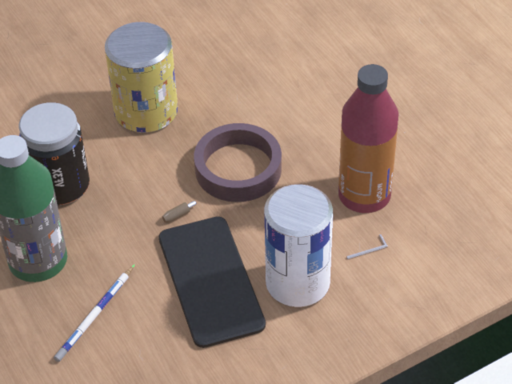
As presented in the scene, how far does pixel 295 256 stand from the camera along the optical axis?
1230mm

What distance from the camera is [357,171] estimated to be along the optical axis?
4.367 feet

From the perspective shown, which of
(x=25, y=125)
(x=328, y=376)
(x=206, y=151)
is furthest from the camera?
(x=206, y=151)

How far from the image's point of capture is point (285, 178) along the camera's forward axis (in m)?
1.413

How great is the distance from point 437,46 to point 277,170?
0.963 feet

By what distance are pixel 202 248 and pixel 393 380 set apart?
93.4 cm

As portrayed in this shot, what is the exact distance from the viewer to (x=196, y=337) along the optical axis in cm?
126.7

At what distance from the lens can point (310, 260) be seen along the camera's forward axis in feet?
4.063

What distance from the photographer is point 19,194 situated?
123.0 centimetres

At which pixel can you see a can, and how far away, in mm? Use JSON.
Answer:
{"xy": [298, 245], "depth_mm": 1217}

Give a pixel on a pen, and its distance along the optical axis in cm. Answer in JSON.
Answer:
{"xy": [92, 315], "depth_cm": 128.8}

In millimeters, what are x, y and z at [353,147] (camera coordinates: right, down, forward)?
(100, -46, 1308)

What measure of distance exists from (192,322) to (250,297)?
0.066 meters

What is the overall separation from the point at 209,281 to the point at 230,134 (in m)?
0.199

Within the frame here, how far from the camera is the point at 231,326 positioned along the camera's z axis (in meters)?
1.275

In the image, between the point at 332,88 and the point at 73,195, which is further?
the point at 332,88

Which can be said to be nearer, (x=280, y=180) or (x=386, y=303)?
(x=386, y=303)

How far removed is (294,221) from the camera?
1.215m

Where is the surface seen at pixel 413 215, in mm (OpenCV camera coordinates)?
(169, 25, 1375)
